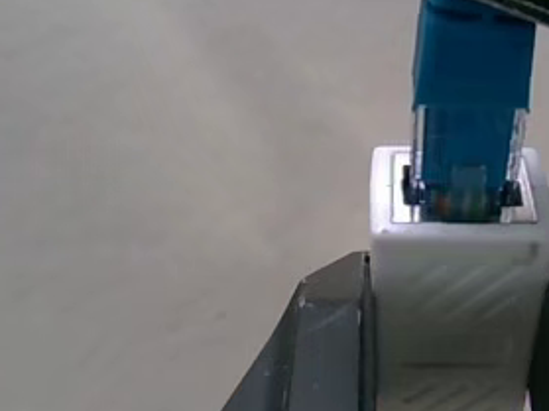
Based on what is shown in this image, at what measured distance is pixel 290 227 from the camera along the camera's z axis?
0.113 meters

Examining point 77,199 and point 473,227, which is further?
point 77,199

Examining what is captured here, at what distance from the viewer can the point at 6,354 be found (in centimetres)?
10.0

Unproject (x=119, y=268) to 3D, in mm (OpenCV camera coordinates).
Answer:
(-20, 8, 106)

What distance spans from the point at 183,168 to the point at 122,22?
25 mm

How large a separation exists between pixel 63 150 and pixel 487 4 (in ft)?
0.207

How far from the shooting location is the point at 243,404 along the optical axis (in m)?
0.071

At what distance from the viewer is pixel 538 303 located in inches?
3.29

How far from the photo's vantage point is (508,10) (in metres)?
0.068

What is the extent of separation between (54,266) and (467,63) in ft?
0.197

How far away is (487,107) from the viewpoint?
0.077m

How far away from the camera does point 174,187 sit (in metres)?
0.111

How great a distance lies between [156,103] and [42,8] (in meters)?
0.021

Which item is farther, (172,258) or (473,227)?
(172,258)

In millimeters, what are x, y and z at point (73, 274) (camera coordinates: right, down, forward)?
(-26, 9, 105)

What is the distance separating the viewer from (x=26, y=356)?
3.94 inches

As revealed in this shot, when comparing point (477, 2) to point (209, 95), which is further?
point (209, 95)

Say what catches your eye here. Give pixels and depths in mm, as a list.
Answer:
- coupler [459,284]: 84 mm
